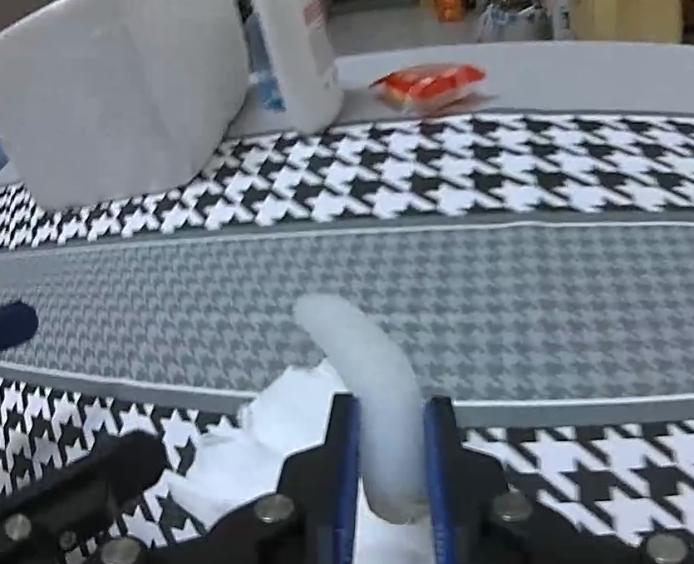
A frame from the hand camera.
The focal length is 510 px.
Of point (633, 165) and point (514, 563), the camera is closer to point (514, 563).
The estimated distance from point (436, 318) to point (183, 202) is 8.1 inches.
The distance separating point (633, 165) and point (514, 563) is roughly 10.3 inches.
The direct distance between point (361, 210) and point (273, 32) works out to 5.8 inches.
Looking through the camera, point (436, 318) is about 8.2 inches away.
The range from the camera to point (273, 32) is 12.4 inches.
